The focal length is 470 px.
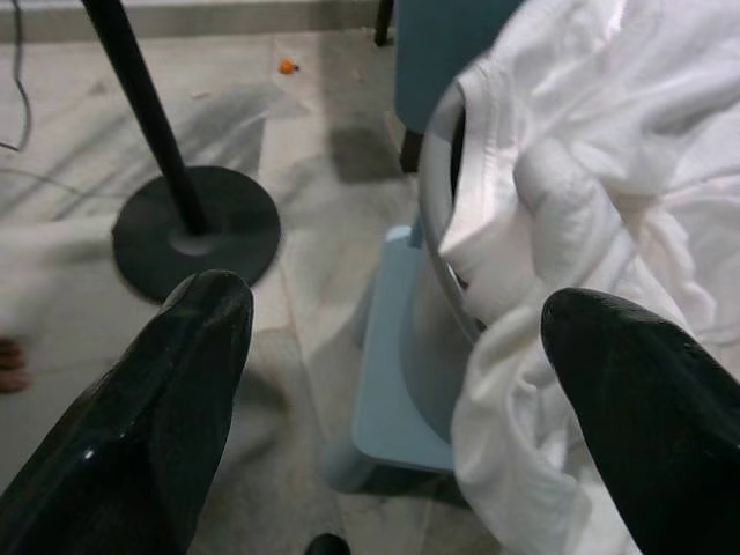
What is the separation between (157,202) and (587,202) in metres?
0.885

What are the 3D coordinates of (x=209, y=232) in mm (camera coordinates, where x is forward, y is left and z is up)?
(885, 309, 83)

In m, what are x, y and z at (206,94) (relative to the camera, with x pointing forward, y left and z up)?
(1.059, 0.379, 0.417)

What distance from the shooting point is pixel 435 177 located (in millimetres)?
269

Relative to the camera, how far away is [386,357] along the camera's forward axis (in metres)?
0.543

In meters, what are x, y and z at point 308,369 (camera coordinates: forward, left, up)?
(0.817, 0.113, -0.163)

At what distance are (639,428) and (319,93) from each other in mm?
1141

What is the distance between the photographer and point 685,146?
25.0 centimetres

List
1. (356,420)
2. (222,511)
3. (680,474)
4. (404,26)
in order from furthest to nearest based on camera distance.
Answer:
(222,511) > (356,420) > (404,26) > (680,474)

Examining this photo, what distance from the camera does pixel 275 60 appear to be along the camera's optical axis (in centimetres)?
113.0

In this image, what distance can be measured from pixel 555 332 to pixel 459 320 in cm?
13.5

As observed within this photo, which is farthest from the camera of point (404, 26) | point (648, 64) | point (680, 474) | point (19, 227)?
point (19, 227)

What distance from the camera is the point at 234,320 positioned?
0.288 ft

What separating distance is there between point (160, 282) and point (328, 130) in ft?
1.626

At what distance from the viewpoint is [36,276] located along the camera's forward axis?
86.1 cm

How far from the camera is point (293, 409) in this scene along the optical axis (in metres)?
0.784

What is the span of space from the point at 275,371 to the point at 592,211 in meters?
0.706

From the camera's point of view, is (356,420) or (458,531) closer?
(356,420)

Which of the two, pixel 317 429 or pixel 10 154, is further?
pixel 10 154

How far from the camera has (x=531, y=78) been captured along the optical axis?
281mm

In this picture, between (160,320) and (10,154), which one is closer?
(160,320)

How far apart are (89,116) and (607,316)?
3.876 ft

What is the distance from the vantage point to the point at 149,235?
34.57 inches
